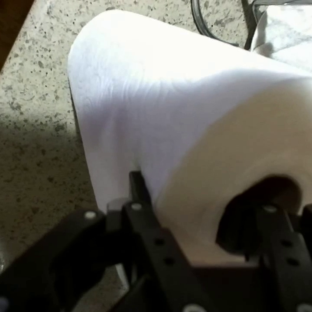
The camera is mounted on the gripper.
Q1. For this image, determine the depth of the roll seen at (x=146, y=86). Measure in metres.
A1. 0.155

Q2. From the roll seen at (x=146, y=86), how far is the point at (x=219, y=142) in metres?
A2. 0.053

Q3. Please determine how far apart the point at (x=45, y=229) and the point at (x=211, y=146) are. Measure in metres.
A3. 0.394

